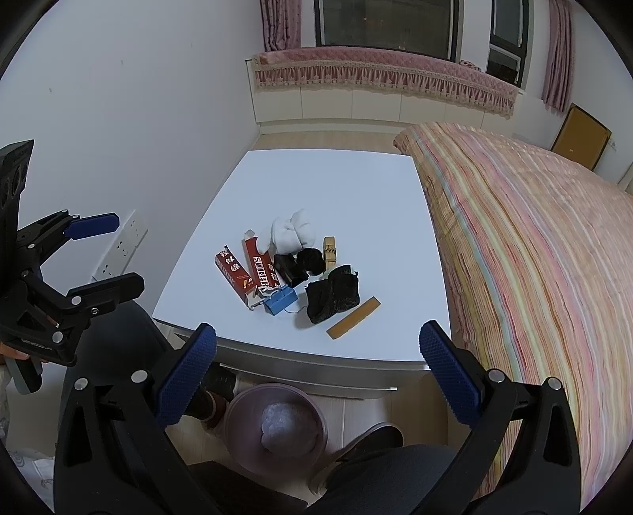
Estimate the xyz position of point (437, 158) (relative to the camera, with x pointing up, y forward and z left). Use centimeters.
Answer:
(30.1, 63.3, -36.7)

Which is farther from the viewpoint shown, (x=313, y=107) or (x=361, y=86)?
(x=313, y=107)

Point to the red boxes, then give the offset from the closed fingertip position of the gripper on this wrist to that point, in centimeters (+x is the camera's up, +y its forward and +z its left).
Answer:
[245, 273], offset (1.8, 13.7, 8.0)

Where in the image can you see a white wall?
(119, 119)

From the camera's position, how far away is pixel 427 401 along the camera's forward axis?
0.546 meters

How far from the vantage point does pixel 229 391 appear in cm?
57.4

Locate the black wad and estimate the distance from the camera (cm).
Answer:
(332,297), 22.5 cm

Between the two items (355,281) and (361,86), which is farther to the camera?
(361,86)

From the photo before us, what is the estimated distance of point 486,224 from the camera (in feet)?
1.447

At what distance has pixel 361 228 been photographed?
0.316 meters

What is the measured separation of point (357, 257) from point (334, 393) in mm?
384

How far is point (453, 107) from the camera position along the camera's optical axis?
1.264 meters

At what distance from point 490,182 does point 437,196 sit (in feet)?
0.547

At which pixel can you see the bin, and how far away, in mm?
(277, 428), 530 mm

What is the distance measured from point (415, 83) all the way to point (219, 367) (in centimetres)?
180.7

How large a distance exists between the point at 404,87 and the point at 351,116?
0.434 meters

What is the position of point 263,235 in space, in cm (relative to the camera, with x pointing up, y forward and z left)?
(2.8, 31.8, 7.1)

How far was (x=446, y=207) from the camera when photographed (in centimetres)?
54.0

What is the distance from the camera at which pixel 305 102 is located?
140.8 cm

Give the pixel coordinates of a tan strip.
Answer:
(353,323)

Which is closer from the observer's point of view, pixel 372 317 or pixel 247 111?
pixel 372 317

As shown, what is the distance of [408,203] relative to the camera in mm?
345
